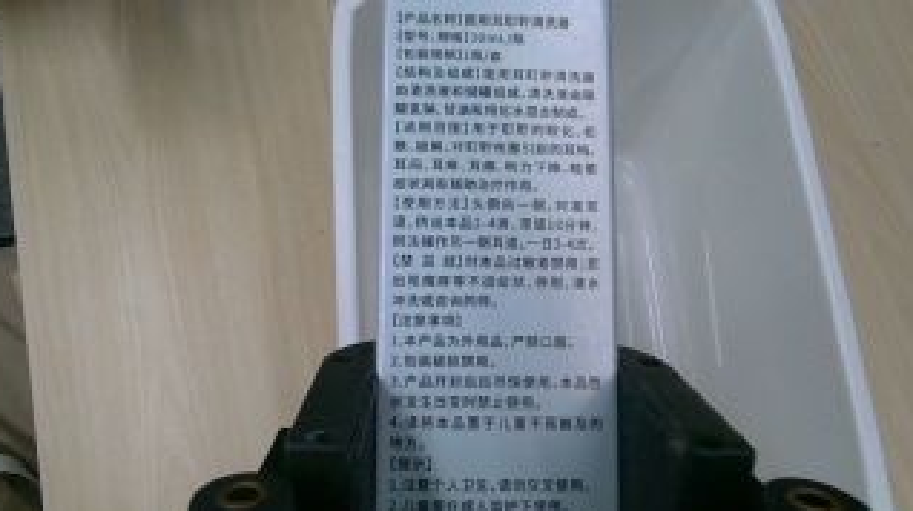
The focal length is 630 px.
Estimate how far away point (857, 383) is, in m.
0.205
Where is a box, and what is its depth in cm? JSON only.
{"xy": [495, 288], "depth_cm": 9.1}
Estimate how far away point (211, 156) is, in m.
0.368
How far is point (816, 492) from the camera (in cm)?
6.8
